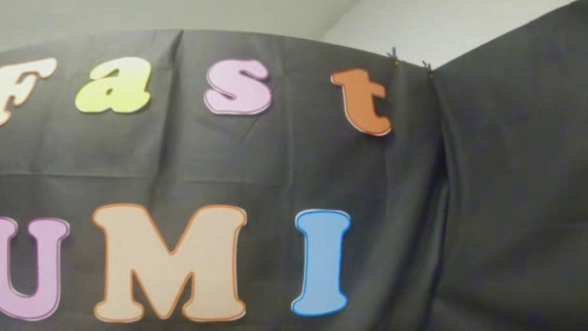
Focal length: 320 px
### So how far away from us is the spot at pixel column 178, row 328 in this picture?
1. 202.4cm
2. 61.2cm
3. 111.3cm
2.

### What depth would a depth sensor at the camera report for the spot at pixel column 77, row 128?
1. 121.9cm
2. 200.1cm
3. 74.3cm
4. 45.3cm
3.

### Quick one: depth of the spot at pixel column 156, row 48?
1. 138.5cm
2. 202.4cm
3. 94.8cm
3.

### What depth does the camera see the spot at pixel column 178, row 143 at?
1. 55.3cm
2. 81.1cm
2.

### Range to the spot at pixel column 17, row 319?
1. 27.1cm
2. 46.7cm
2.

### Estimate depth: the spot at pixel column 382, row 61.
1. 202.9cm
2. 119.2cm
2.

